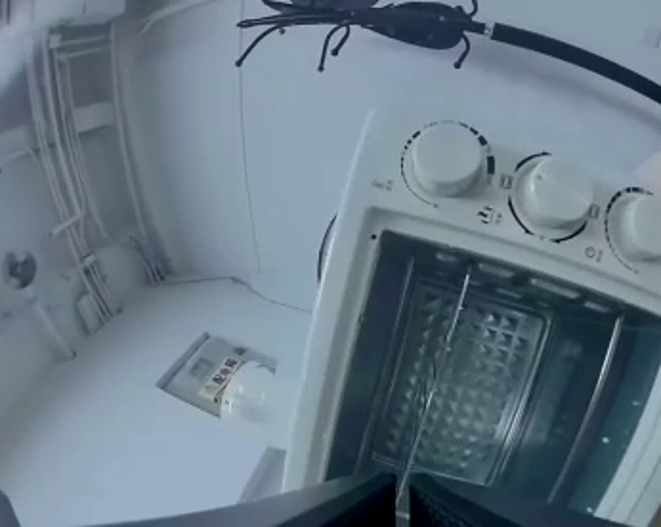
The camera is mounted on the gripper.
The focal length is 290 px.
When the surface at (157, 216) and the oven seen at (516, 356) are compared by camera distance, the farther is the surface at (157, 216).
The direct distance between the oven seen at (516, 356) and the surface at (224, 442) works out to one hundred twenty-six centimetres.
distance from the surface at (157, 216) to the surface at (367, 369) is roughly two hundred thirty-four centimetres
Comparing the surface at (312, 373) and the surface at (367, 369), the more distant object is the surface at (367, 369).
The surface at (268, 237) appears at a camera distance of one hundred seventy-nine centimetres.
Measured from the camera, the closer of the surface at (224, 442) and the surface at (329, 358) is the surface at (329, 358).
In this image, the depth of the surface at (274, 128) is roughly one hundred forty-eight centimetres.
